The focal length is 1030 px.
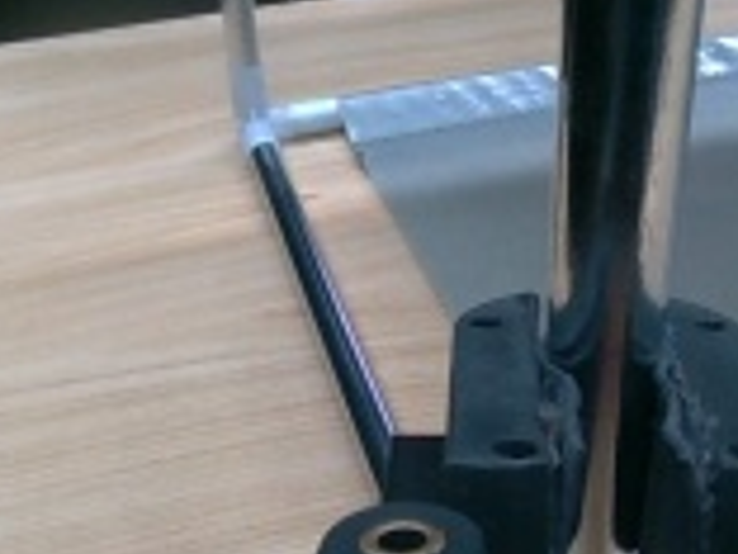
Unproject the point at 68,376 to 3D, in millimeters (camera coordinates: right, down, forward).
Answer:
(-71, 24, 257)

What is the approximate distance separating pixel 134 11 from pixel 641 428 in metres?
1.597

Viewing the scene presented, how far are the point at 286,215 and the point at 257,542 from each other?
0.123 meters

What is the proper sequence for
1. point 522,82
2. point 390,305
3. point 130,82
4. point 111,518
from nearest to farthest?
1. point 111,518
2. point 390,305
3. point 522,82
4. point 130,82

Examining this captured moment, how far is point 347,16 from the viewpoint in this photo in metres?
0.450

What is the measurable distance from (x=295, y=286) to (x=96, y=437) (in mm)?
68

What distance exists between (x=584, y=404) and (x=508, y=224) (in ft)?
0.677

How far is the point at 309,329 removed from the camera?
263 millimetres

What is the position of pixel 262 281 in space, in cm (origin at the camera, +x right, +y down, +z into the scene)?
(-2.8, 0.2, 28.4)

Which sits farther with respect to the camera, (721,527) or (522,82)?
(522,82)

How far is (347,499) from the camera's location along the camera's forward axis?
0.694 ft

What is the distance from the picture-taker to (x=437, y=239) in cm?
29.2

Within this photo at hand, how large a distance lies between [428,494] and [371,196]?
0.237 meters

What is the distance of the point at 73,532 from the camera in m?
0.213

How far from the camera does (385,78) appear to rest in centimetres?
39.2

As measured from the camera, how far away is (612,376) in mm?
90

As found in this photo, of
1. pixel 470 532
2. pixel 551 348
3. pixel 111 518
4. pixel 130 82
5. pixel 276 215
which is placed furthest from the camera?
pixel 130 82

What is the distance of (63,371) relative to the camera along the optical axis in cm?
25.9

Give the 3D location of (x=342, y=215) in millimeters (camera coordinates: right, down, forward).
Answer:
(-7, -18, 309)

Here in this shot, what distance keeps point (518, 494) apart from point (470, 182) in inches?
9.69

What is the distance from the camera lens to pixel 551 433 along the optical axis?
8.3cm

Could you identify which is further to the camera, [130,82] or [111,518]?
[130,82]
